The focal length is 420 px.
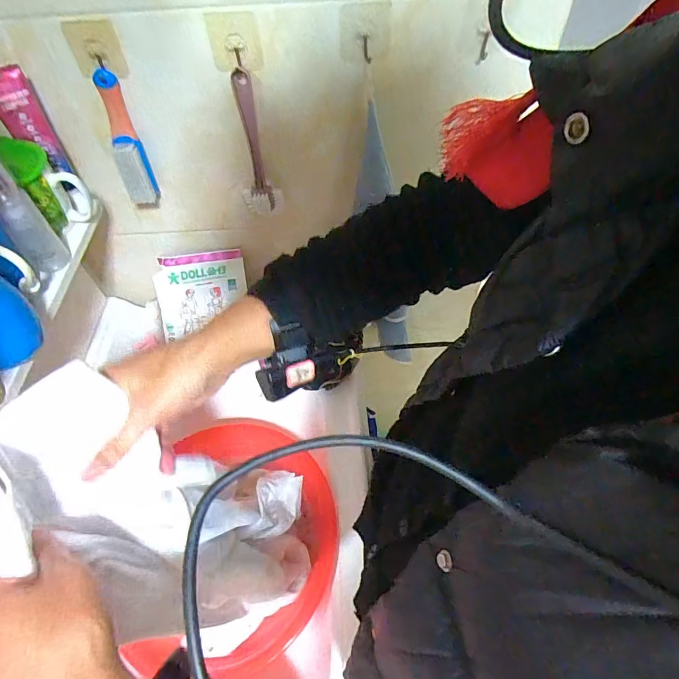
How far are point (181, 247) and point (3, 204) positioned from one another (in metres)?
0.317

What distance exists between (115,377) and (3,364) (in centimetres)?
21.5

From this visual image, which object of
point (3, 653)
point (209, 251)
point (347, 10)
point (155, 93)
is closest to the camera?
point (3, 653)

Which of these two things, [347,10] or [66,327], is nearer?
[347,10]

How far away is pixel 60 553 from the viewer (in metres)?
0.263

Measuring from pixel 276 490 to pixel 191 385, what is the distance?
0.368 metres

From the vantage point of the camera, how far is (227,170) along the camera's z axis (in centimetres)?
63.6

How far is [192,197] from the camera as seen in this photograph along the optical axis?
662mm

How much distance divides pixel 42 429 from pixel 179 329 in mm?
442

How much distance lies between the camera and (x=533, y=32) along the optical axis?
51.9 cm

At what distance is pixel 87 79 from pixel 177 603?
571mm

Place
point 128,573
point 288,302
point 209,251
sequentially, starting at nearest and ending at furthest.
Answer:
point 128,573 < point 288,302 < point 209,251

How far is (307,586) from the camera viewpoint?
1.991ft

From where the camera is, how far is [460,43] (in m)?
0.521

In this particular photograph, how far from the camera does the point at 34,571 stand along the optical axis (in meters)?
0.242

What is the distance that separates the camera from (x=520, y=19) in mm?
511

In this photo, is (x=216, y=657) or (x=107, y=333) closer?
(x=216, y=657)

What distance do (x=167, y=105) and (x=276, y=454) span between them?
536 millimetres

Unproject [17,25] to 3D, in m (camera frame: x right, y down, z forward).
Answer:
(-0.337, -0.329, 0.439)

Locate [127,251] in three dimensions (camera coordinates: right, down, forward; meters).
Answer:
(-0.384, -0.159, 0.758)

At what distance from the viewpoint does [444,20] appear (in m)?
0.497

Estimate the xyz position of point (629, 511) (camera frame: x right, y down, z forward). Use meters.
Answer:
(0.100, 0.059, 0.144)

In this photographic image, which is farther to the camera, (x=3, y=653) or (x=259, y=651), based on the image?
(x=259, y=651)
